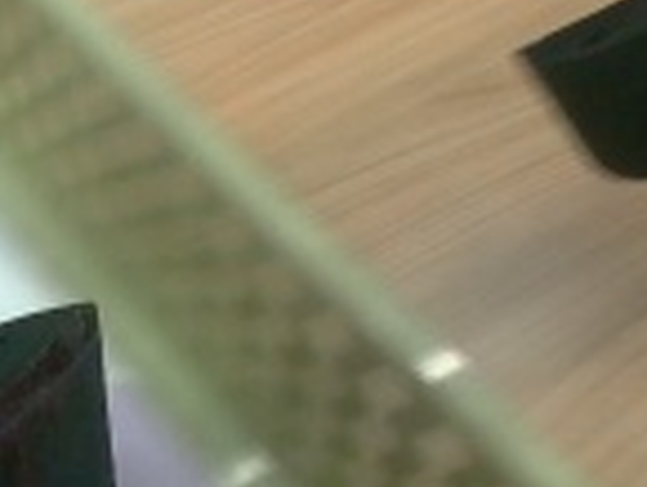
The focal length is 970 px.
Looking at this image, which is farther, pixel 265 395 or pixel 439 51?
pixel 439 51

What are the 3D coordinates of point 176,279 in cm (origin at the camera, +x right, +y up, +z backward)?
(-3.1, -0.8, -21.7)

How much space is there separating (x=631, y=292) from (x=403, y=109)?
94mm

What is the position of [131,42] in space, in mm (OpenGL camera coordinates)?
(-60, 64, -326)

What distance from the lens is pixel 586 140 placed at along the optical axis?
0.127m

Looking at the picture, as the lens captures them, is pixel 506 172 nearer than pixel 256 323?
No

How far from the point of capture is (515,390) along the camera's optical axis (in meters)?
0.249

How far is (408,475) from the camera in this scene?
17.4cm

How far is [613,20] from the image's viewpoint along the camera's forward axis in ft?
0.389

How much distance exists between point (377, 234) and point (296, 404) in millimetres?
92

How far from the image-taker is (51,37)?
21.2 centimetres

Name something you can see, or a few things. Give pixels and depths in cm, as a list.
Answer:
- basket wall (381, 462): 18.0 cm

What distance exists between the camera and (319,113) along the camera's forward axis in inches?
12.21

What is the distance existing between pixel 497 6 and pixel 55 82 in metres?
0.183

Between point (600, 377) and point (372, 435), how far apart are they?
100 mm

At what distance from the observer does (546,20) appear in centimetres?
34.6

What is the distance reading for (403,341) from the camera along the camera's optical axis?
0.515ft

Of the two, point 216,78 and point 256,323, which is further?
point 216,78
